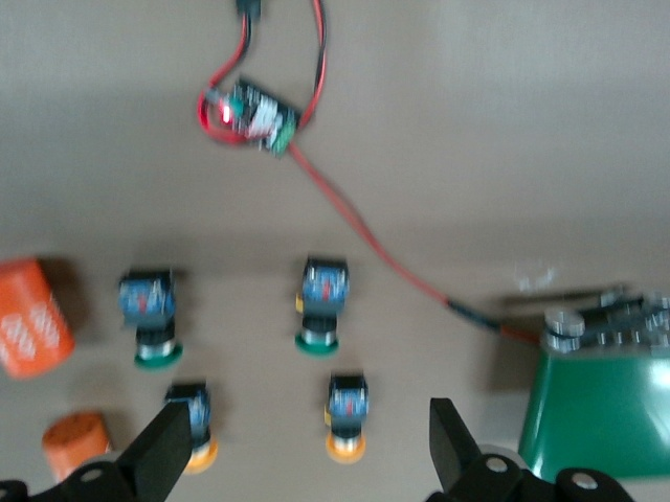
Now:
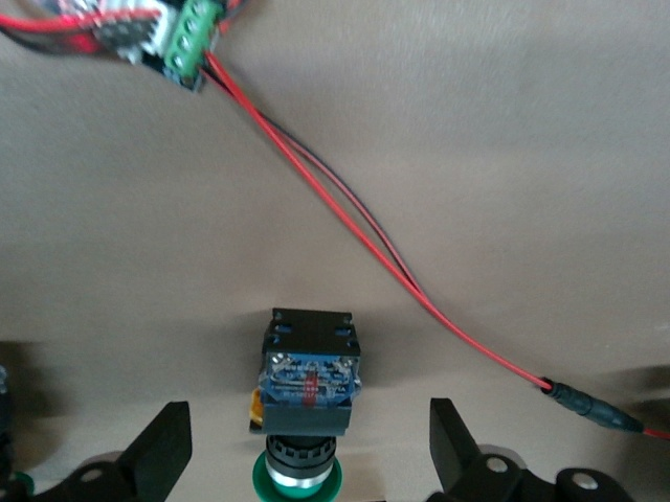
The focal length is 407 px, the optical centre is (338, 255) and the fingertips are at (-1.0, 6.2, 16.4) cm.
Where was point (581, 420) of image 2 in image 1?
[468, 325]
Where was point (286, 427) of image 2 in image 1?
[313, 310]
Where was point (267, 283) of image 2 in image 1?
[305, 241]
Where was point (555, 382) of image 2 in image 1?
[450, 299]
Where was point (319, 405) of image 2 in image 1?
[330, 300]
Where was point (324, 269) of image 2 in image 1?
[332, 235]
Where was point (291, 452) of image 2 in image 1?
[315, 323]
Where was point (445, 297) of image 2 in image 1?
[393, 251]
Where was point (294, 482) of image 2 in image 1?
[317, 339]
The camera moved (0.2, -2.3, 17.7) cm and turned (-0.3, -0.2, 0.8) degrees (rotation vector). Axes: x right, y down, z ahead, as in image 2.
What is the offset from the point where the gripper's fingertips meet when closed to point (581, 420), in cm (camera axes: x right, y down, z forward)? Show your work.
Match in image 1: (468, 325)
Lens distortion: small
With the camera's turn undone = (468, 325) rotated by (0.3, 0.2, -0.8) degrees = (470, 321)
Disparity in x = 470 - 581 = -111 px
Pixels from centre = 470 - 338 = 132 px
Depth = (focal length · move right - pixels from centre · move ahead) / disparity = (407 · 0.2 - 132 · 17.7) / (-111) = (81.4 - 2336.4) / (-111) = -2255 / (-111) = 20.3 cm
Right of the camera ≈ 12.2 cm
Down from the camera ≈ 8.4 cm
From the fingertips = (right, down, depth) - fingertips = (12.2, 8.4, 20.3) - (-1.0, 6.2, 16.4) = (13.2, 2.2, 3.9) cm
Between the fingers? no
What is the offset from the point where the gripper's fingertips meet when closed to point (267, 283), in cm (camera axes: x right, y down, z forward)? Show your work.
Match in image 1: (305, 241)
Lens distortion: small
With the camera's turn undone = (305, 241) rotated by (0.3, 0.2, -0.8) degrees = (306, 239)
Disparity in y = 239 - 283 = -44 px
Pixels from centre = 239 - 255 = -16 px
Depth = (focal length · move down - pixels from centre · move ahead) / disparity = (407 · (-2.3) - (-16) · 17.7) / (-44) = (-936.1 - (-283.2)) / (-44) = -652.9 / (-44) = 14.8 cm
Right of the camera = (x - centre x) · depth / focal length = (267 - 338) · 14.8 / 407 = -2.6 cm
Down from the camera = (y - centre y) · depth / focal length = (283 - 255) · 14.8 / 407 = 1.0 cm
From the fingertips = (right, down, depth) - fingertips = (-2.6, 1.0, 14.8) - (-1.0, 6.2, 16.4) = (-1.6, -5.2, -1.6) cm
Between the fingers? no
